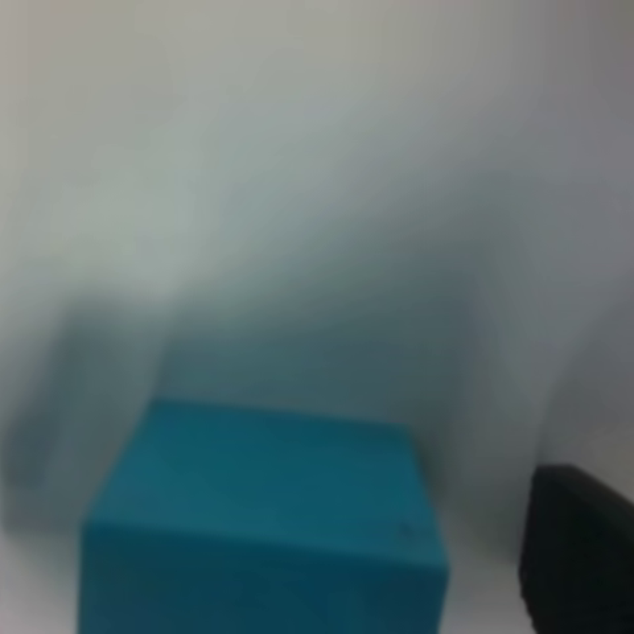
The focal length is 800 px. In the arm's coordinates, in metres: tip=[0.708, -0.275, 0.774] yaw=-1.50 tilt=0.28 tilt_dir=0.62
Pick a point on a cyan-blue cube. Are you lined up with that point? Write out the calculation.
Cyan-blue cube: pixel (266, 521)
Going straight down, the gripper lands at: (238, 518)
Error right in the picture ~ 0.006 m
Error up in the picture ~ 0.012 m
Picture right, in the arm's axes = (cos(yaw), sin(yaw)) = (cos(-1.50), sin(-1.50)) = (0.071, -0.997)
Picture up, in the arm's axes = (-sin(yaw), cos(yaw)) = (0.997, 0.071)
Move = error right * picture right + error up * picture up = 0.006 * (0.071, -0.997) + 0.012 * (0.997, 0.071) = (0.012, -0.005) m
Goal = tip + move = (0.708, -0.275) + (0.012, -0.005) = (0.720, -0.280) m
Length of the move = sqrt(0.012**2 + (-0.005)**2) = 0.013 m
Lined up (within 0.02 m)? 0.013 < 0.02, so yes
